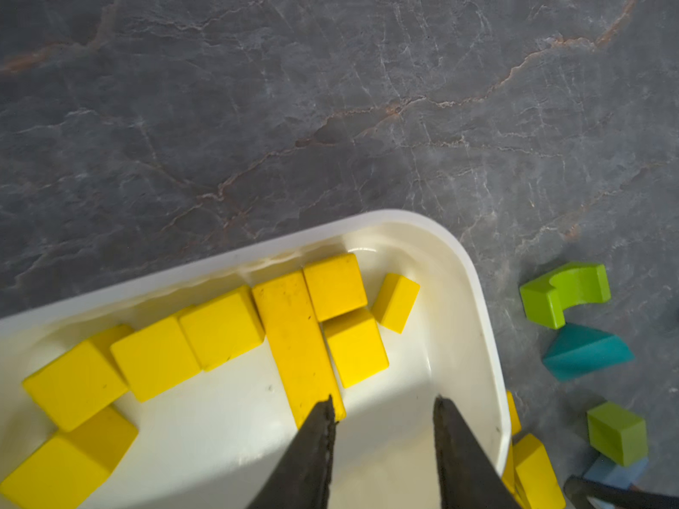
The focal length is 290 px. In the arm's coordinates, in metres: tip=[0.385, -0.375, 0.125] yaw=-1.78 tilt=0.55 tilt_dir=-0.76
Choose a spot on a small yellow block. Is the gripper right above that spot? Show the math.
Small yellow block: pixel (393, 306)
Spot straight below the gripper: (338, 346)
Offset right in the picture: about 0.033 m
Offset up in the picture: about 0.019 m
Picture right, in the arm's axes = (cos(yaw), sin(yaw)) = (cos(-1.78), sin(-1.78)) = (-0.208, -0.978)
Picture up, in the arm's axes = (-sin(yaw), cos(yaw)) = (0.978, -0.208)
Move = offset right * picture right + offset up * picture up = 0.033 * (-0.208, -0.978) + 0.019 * (0.978, -0.208) = (0.012, -0.036) m
New position = tip + move = (0.385, -0.375) + (0.012, -0.036) = (0.397, -0.411) m
Length of the move = sqrt(0.012^2 + (-0.036)^2) = 0.038 m
Lined up (within 0.02 m)? 0.038 >= 0.02, so no
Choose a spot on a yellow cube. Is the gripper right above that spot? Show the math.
Yellow cube: pixel (333, 275)
Spot straight below the gripper: (338, 346)
Offset right in the picture: about -0.004 m
Offset up in the picture: about 0.038 m
Picture right, in the arm's axes = (cos(yaw), sin(yaw)) = (cos(-1.78), sin(-1.78)) = (-0.208, -0.978)
Picture up, in the arm's axes = (-sin(yaw), cos(yaw)) = (0.978, -0.208)
Move = offset right * picture right + offset up * picture up = -0.004 * (-0.208, -0.978) + 0.038 * (0.978, -0.208) = (0.038, -0.004) m
New position = tip + move = (0.385, -0.375) + (0.038, -0.004) = (0.423, -0.379) m
Length of the move = sqrt(0.038^2 + (-0.004)^2) = 0.038 m
Lined up (within 0.02 m)? 0.038 >= 0.02, so no
